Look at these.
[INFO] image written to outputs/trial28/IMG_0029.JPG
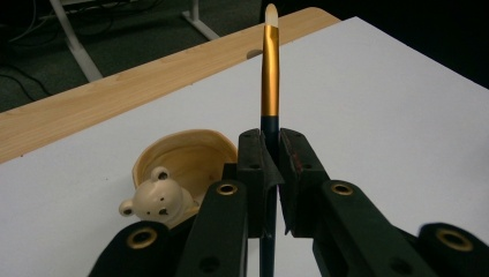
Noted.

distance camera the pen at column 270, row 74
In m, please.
0.098 m

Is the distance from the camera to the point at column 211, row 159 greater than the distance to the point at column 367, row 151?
no

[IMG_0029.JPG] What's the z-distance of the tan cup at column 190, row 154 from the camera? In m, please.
0.215 m

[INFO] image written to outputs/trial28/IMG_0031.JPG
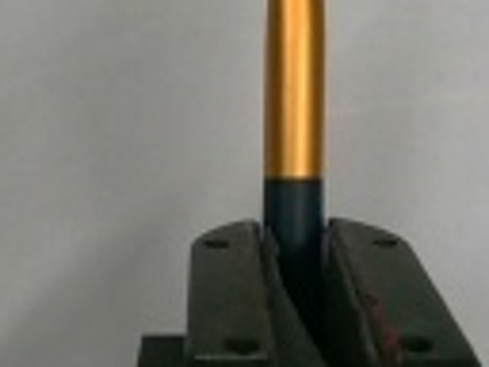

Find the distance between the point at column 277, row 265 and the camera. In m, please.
0.096 m

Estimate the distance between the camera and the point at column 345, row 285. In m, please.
0.092 m

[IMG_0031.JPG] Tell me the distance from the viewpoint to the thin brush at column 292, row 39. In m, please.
0.098 m

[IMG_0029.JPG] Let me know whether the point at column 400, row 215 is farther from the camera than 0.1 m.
yes

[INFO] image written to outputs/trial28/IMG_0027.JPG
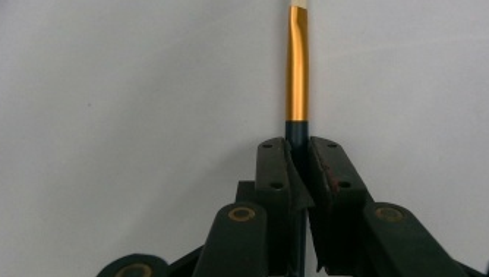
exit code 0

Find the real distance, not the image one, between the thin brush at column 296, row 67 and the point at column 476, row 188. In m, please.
0.074 m

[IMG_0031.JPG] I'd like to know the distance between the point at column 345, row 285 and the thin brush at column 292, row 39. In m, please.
0.029 m

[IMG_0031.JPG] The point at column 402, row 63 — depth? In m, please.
0.143 m

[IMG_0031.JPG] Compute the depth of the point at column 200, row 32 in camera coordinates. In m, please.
0.141 m

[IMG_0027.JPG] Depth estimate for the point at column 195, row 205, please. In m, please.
0.109 m

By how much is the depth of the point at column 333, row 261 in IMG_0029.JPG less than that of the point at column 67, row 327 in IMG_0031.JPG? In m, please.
0.065 m

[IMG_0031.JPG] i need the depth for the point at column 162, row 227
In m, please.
0.135 m

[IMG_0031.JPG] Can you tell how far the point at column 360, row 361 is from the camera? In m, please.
0.083 m

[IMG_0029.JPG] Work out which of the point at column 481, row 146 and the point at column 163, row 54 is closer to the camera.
the point at column 481, row 146

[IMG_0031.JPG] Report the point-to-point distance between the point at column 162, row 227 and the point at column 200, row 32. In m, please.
0.033 m

